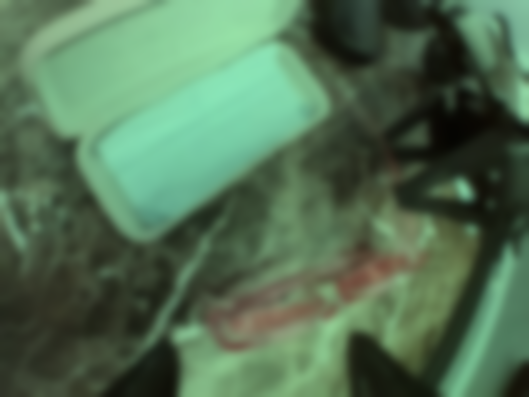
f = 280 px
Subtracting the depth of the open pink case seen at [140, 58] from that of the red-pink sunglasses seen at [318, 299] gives 5.0 cm.
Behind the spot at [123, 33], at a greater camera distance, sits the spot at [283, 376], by 6.0 cm.
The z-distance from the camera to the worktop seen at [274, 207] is 17.9 cm.
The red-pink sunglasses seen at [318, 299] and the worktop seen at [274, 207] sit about 6.8 cm from each other.
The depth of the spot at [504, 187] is 12.3 cm.
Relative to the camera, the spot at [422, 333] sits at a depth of 21.7 cm.
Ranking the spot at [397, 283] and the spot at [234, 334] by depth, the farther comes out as the spot at [397, 283].
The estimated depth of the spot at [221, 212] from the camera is 16.6 cm.
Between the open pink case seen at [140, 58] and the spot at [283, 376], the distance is 20.9 cm.
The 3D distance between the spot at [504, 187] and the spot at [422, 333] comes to 16.3 cm.
